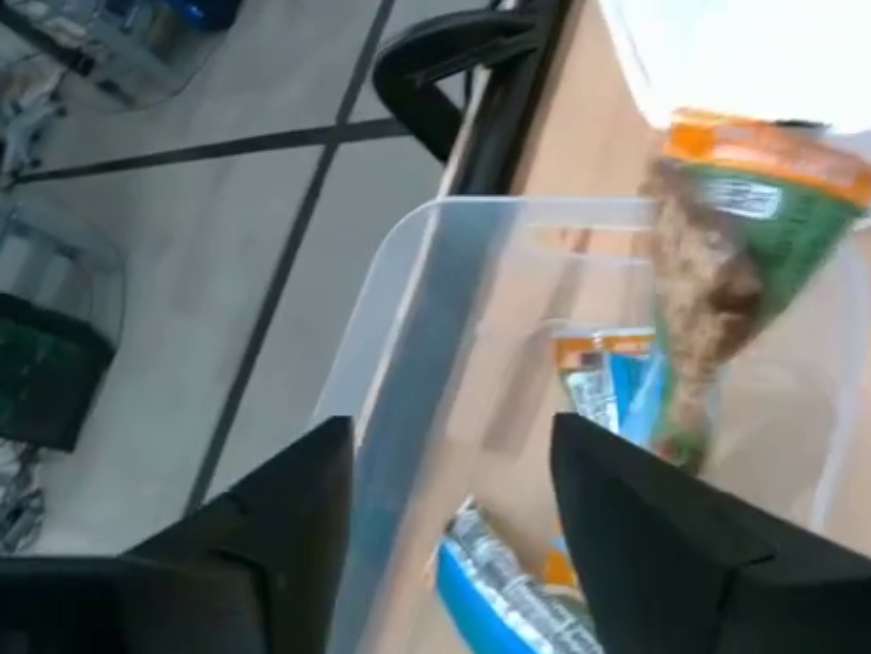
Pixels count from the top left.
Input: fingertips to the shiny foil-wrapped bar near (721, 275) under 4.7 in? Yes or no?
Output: Yes
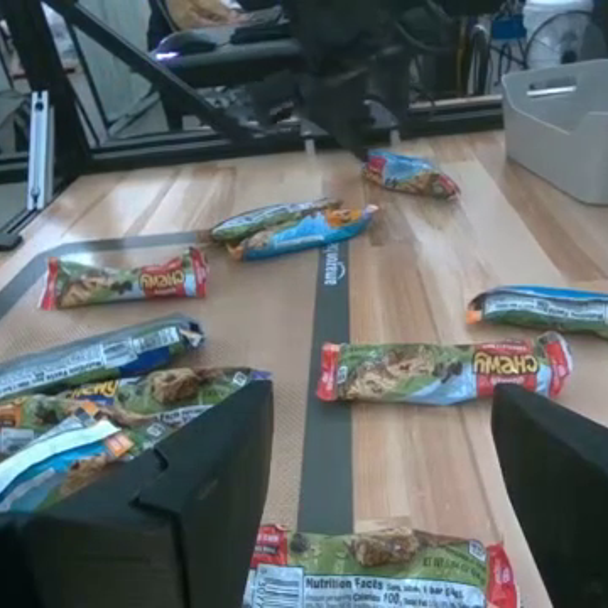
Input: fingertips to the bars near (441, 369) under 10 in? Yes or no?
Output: Yes
